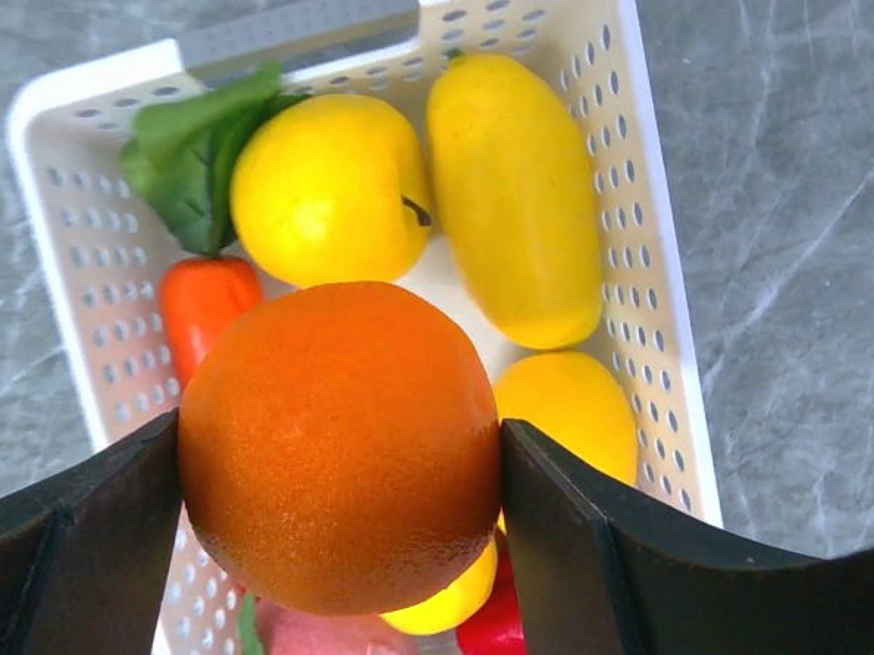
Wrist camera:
Prompt: In a mirror-image copy of the picture, is the carrot farther right than the lemon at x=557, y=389? Format: JSON
Response: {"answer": "yes"}

Prompt: Suppose the carrot and the lemon swapped positions. From the camera's view, which side of the lemon would the carrot sit on, right or left? Format: JSON
Response: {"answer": "right"}

Prompt: Compared with the spot now at the image centre, does the white basket at x=107, y=248 slip out of the picture earlier or later when the camera turns right? Format: JSON
Response: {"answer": "earlier"}

Prompt: If the robot was trying to centre the white basket at x=107, y=248, did its aim overshoot to the left? Format: JSON
Response: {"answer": "no"}

